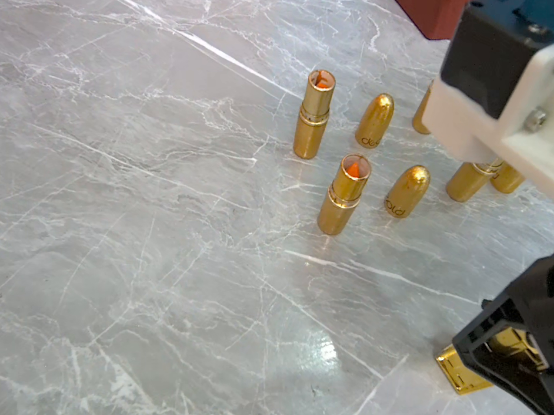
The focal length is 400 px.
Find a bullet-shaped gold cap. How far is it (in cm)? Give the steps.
Location: (410, 187)
Edge pixels: (391, 215), (424, 166)
Size in the image = √((424 − 391)² + (215 − 166)²) = 59 px
Real size ≈ 3.8 cm
Distance from the camera = focal length × real size / size in the image = 400 × 3.8 / 59 = 25.8 cm
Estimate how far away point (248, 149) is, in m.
0.273
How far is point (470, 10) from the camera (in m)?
0.127
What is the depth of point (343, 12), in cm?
35.2
